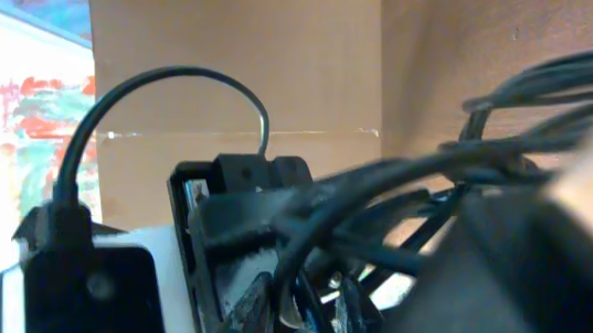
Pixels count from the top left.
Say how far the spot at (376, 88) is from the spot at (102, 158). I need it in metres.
The distance is about 0.755 metres.

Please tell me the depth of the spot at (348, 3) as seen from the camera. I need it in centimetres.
The spot at (348, 3) sits about 96.3 centimetres away.

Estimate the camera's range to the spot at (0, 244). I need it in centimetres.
Roughly 242.5 centimetres.

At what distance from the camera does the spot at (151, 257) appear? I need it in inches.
Roughly 5.4 inches.

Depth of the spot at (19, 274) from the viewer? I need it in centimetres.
I'd say 10.1 centimetres.

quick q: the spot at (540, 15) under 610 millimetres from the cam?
Yep.

